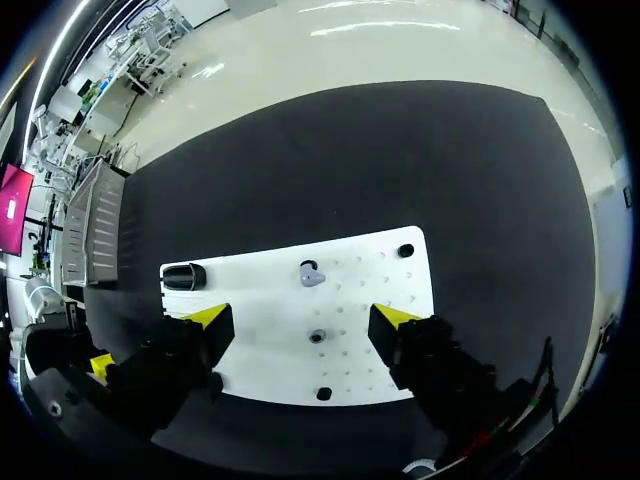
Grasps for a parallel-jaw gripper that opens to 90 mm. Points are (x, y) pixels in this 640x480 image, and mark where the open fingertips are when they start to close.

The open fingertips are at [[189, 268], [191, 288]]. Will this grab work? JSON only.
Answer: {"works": false, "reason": "too_narrow"}

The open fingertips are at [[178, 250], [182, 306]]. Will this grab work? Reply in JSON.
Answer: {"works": true}

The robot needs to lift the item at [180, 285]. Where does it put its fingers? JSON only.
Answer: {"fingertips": [[189, 255], [192, 300]]}

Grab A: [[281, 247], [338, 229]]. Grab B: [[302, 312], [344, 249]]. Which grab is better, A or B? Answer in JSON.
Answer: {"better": "B", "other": "misses"}

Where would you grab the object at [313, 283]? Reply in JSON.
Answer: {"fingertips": [[295, 294], [335, 253]]}

